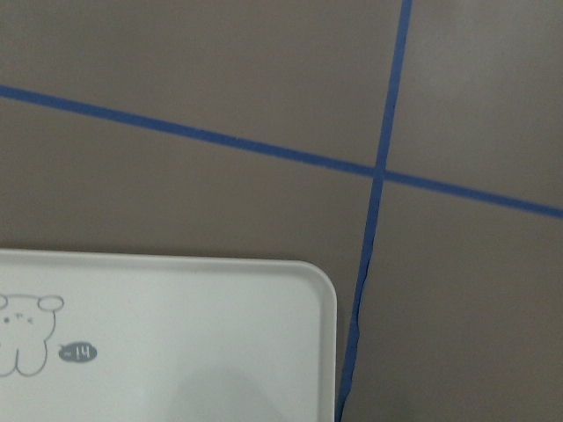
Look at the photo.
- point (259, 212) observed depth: 0.329 m
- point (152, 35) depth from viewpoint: 0.330 m
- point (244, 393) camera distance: 0.315 m
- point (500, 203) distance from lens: 0.354 m
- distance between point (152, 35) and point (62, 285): 0.208 m
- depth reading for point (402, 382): 0.334 m
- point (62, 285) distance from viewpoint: 0.306 m
